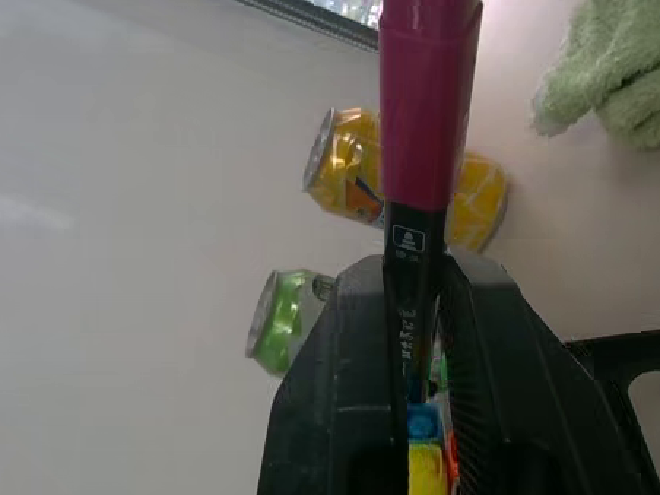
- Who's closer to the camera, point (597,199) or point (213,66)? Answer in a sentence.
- Measured from the camera, the closer of point (597,199) and point (213,66) is point (597,199).
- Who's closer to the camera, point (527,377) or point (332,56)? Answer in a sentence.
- Measured from the camera, the closer of point (527,377) and point (332,56) is point (527,377).
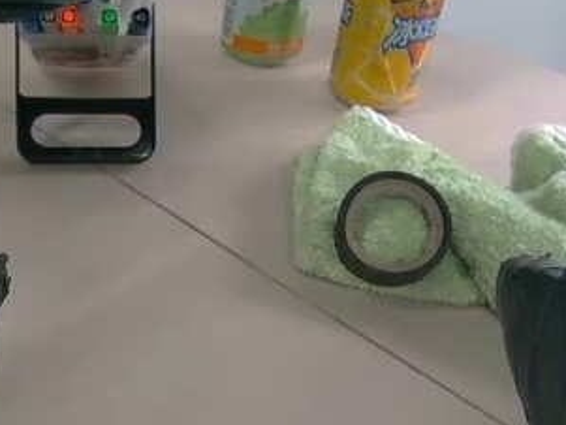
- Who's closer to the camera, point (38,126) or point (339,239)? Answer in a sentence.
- Measured from the camera, the closer of point (38,126) and point (339,239) is point (339,239).
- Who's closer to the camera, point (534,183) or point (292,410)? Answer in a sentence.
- Measured from the camera, the closer of point (534,183) and point (292,410) is point (292,410).
